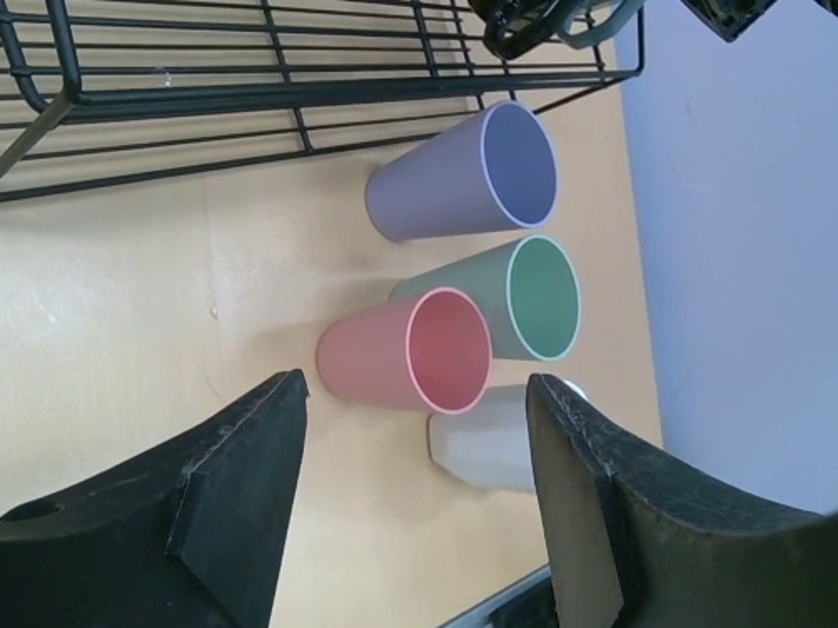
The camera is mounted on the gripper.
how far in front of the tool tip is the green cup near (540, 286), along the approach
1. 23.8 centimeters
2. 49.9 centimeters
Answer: 1
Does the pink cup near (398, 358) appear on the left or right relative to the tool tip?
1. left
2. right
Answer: 1
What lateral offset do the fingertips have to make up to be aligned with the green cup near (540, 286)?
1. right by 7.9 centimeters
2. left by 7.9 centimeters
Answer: 1
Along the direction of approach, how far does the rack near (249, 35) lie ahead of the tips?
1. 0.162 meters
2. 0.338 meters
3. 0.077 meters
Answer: 2
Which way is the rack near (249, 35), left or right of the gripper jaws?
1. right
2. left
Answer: 2
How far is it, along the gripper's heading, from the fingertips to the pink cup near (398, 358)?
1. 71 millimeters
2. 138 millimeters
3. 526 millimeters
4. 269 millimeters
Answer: 2
